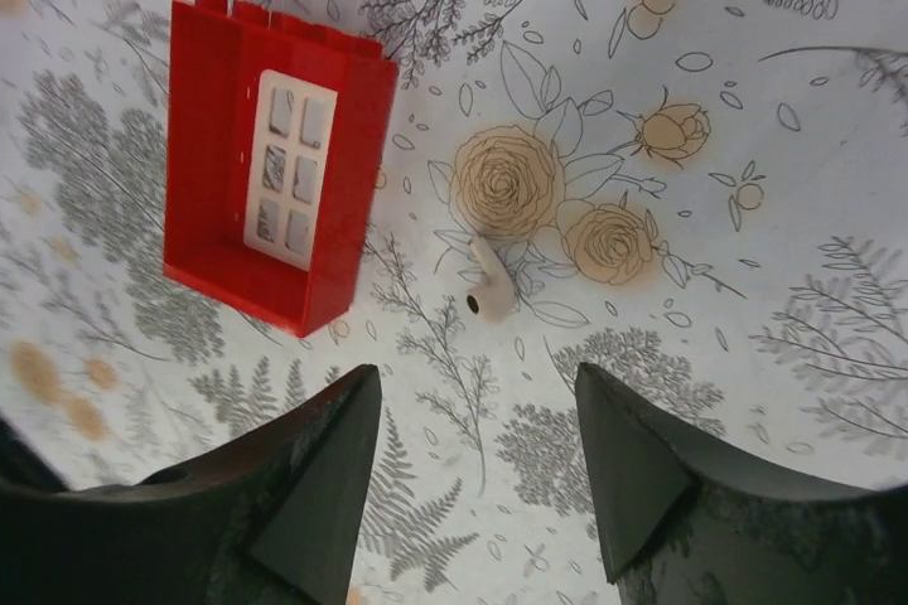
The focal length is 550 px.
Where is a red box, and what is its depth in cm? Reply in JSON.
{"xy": [261, 232], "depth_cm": 22.3}
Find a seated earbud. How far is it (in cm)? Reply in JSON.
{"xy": [492, 296], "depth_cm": 19.6}
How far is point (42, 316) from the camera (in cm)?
29.2
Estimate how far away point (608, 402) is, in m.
0.11
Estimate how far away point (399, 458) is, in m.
0.24
